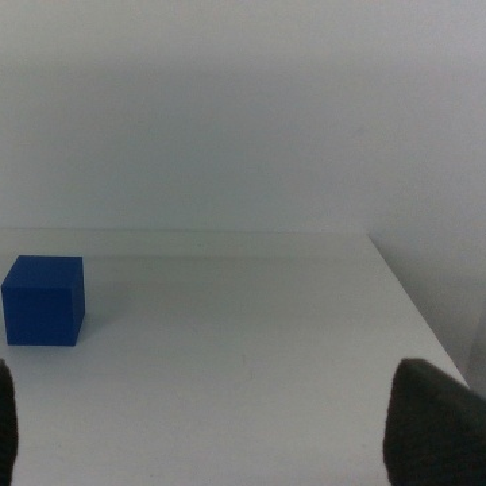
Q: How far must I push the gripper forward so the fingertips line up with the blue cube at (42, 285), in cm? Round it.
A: 30 centimetres
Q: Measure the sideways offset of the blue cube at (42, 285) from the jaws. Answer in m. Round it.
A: 0.10 metres to the left
